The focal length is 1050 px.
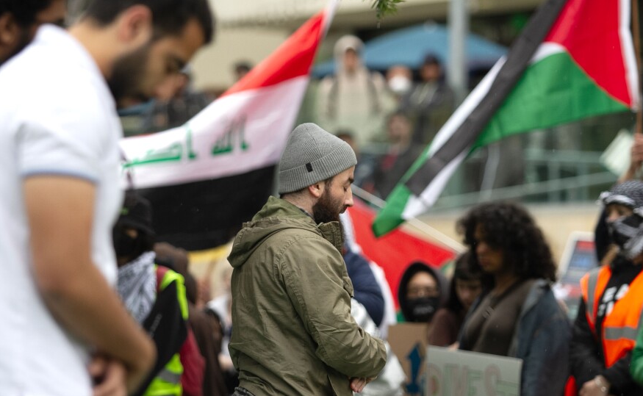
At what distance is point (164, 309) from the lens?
453cm

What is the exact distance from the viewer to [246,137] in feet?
22.6

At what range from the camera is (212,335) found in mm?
6109

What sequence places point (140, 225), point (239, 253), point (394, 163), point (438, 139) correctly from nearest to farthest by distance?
point (239, 253), point (140, 225), point (438, 139), point (394, 163)

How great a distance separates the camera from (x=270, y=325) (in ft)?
12.6

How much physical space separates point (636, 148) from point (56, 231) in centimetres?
470

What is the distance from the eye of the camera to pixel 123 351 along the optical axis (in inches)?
82.5

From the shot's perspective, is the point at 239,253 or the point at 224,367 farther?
the point at 224,367

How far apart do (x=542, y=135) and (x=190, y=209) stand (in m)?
7.46

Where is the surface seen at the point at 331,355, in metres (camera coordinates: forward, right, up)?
(3.74, 0.04, -0.56)

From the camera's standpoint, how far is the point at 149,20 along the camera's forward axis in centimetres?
220

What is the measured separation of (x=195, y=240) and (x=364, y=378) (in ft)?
9.82

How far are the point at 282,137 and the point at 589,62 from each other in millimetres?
2056

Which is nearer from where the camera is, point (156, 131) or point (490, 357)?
point (490, 357)

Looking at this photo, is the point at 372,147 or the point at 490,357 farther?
the point at 372,147

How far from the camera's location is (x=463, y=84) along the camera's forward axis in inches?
617

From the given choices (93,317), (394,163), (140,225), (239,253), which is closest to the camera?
(93,317)

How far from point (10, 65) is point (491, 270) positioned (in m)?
4.04

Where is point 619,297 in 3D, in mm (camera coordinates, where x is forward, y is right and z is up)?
(5258, 1492, -501)

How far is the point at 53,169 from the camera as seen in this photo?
1939 millimetres

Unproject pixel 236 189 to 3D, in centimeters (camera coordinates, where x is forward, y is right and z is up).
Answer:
(696, -57, 6)

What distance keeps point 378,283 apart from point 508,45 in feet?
63.9

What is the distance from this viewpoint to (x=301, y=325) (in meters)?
3.83
